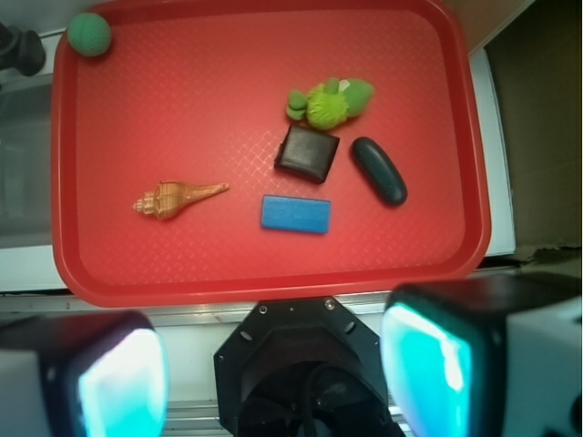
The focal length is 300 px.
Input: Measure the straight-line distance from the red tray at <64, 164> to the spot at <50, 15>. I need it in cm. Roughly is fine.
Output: 16
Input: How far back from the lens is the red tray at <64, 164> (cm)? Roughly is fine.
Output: 27
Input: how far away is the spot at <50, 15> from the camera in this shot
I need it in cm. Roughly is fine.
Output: 28
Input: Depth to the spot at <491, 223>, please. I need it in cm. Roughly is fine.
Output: 27
